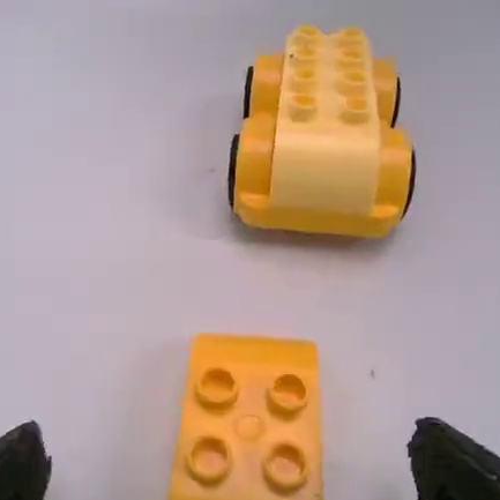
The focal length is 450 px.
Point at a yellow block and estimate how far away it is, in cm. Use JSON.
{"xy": [247, 485], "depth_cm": 9.1}
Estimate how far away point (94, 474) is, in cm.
11.3
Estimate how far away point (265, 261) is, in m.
0.16
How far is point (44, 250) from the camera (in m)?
0.16
